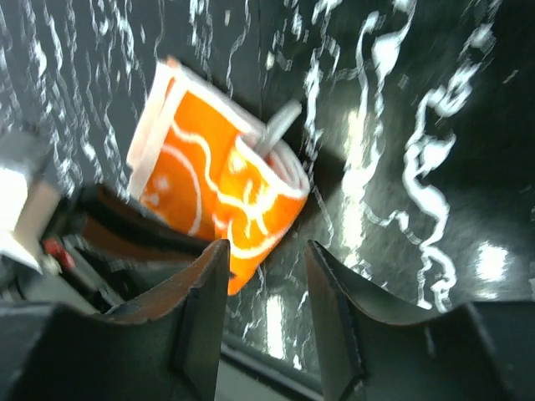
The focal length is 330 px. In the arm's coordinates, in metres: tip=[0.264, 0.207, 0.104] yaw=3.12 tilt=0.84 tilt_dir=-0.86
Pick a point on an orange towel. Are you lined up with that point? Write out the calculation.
Orange towel: at (199, 175)
Spot straight below the gripper: (349, 201)
Offset right in the image ~ -0.128 m
Offset up in the image ~ 0.006 m
Image right, in the arm's axes = (cos(yaw), sin(yaw)) = (cos(3.12), sin(3.12)) = (-1.000, 0.022)
Image up, in the arm's axes = (-sin(yaw), cos(yaw)) = (-0.022, -1.000)
Move = offset right * image right + offset up * image up = -0.128 * (-1.000, 0.022) + 0.006 * (-0.022, -1.000) = (0.128, -0.009) m
Target = tip + move = (0.264, 0.207) + (0.128, -0.009) = (0.392, 0.198) m
Length of the move = sqrt(0.128**2 + (-0.009)**2) = 0.128 m
Lined up (within 0.02 m)? 0.128 >= 0.02, so no
